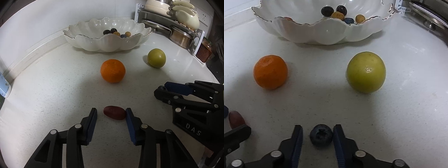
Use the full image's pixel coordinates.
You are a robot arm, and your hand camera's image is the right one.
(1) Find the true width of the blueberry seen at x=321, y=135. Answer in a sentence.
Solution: The blueberry seen at x=321, y=135 is approximately 2.2 cm in width.
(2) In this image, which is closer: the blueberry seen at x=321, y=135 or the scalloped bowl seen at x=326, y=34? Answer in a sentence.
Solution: Of the blueberry seen at x=321, y=135 and the scalloped bowl seen at x=326, y=34, the one in front from the camera's view is the blueberry.
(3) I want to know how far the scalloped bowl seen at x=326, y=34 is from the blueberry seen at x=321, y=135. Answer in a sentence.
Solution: The Euclidean distance from the scalloped bowl seen at x=326, y=34 to the blueberry seen at x=321, y=135 measures 12.4 cm.
